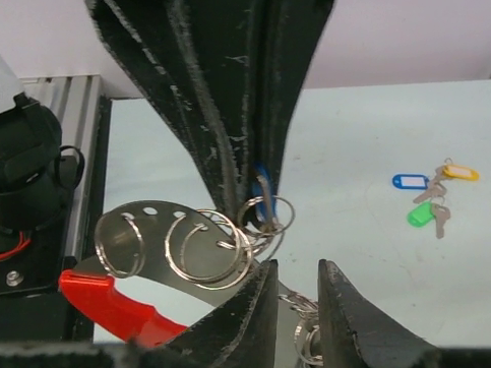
**Would a line sliding down from the top of the photo reach the red strap at column 94, row 289 before the blue tag at column 405, row 181?**
no

**As a diptych made by cutting this image in two, which panel omits the blue tag at column 405, row 181, left or right?**
left

**Suppose a depth sensor's output is colored so far things are bright and near things are dark. Which of the blue tag at column 405, row 181 or the red strap at column 94, row 289 shows up brighter?**
the blue tag

**If I want a cropped picture showing the red strap at column 94, row 289 without the blue tag at column 405, row 181, should I cut from the right or left side?**
right

